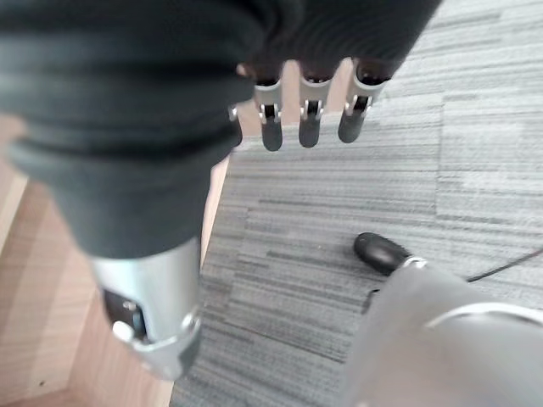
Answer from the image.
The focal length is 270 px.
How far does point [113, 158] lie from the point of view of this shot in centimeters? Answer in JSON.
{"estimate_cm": 5.4}
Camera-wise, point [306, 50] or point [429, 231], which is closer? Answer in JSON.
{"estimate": "point [306, 50]"}
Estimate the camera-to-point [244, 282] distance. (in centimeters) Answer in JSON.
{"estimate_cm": 64.9}
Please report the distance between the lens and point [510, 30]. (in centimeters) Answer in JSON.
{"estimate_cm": 55.1}
